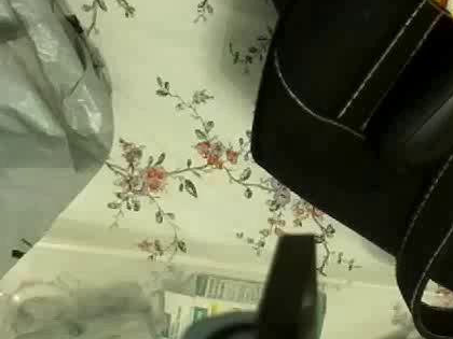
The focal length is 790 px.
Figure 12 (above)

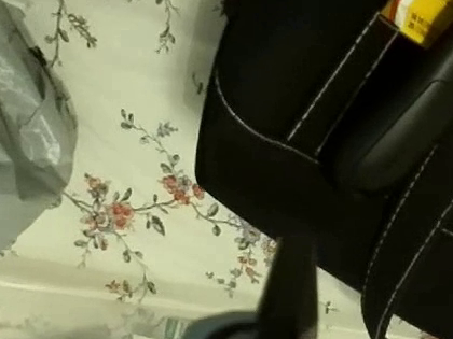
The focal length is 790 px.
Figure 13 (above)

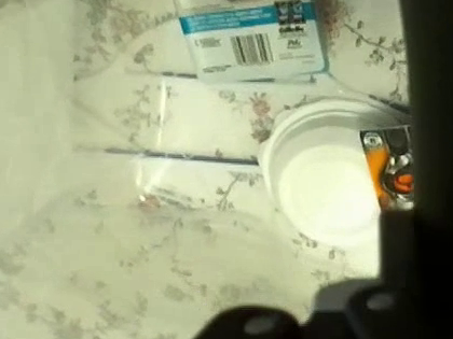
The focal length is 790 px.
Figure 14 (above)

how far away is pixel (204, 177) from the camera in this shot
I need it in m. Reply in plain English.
Maybe 0.683 meters.
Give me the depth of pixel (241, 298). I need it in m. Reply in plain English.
I'd say 0.734 meters.
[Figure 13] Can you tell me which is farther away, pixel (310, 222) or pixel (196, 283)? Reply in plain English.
Pixel (196, 283) is further.
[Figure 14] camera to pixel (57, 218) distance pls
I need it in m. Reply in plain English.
Roughly 0.765 meters.
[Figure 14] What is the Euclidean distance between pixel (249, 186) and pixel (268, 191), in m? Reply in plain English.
Just about 0.017 meters.
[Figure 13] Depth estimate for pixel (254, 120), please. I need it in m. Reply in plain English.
About 0.422 meters from the camera.
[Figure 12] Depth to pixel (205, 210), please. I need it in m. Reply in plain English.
Approximately 0.607 meters.
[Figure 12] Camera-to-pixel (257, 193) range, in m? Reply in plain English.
Pixel (257, 193) sits about 0.594 meters away.
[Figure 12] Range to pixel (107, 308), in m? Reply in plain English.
That's 0.654 meters.
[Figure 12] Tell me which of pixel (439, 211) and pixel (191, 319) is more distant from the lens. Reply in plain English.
It's pixel (191, 319).
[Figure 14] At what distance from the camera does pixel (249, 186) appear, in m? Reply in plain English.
I'd say 0.669 meters.
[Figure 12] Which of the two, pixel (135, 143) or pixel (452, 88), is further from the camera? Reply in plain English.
Probably pixel (135, 143).
